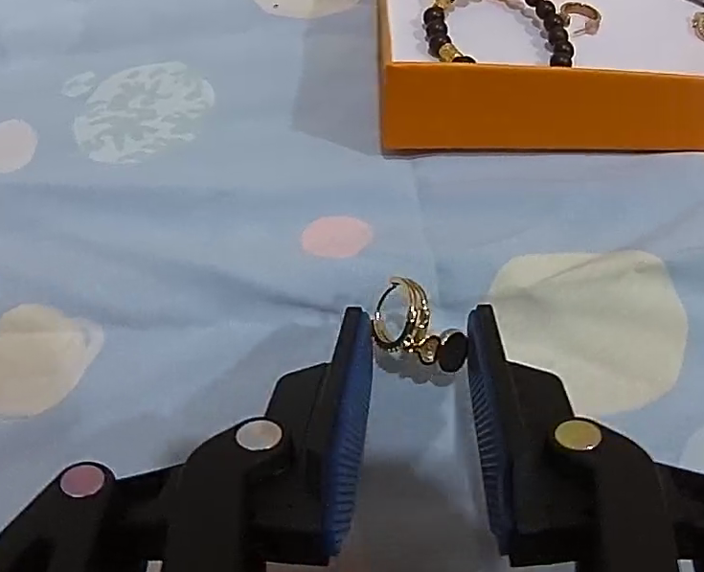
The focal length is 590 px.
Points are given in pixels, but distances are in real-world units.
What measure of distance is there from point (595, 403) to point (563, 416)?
0.163 ft

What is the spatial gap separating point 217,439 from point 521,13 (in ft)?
0.66

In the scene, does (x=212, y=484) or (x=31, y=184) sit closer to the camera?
(x=212, y=484)

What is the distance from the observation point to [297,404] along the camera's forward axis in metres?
0.10

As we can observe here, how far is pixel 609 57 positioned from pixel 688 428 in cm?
14.3

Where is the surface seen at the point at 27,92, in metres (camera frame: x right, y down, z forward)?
(-0.129, -0.068, 0.197)

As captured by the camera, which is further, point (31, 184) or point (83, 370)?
point (31, 184)

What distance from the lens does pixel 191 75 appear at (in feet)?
0.64

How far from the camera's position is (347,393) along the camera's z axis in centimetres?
10.1

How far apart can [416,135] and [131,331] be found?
9.6 centimetres

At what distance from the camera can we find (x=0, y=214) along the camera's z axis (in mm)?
166

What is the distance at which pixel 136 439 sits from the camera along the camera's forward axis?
0.13 m

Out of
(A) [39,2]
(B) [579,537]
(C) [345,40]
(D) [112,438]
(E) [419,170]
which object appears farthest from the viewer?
(A) [39,2]

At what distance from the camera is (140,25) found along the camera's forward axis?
21.4cm

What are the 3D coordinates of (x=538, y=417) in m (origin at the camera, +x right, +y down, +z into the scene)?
(0.028, 0.021, 0.088)

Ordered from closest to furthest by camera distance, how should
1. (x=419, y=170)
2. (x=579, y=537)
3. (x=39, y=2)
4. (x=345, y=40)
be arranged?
(x=579, y=537) → (x=419, y=170) → (x=345, y=40) → (x=39, y=2)

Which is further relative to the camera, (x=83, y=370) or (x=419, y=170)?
(x=419, y=170)

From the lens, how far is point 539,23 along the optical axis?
0.677 ft

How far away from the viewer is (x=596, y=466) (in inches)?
2.91

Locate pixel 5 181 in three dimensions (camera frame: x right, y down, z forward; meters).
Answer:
(-0.119, -0.029, 0.173)

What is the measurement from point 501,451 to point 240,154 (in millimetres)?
125

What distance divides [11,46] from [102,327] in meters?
0.15

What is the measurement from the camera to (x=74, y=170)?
175 mm
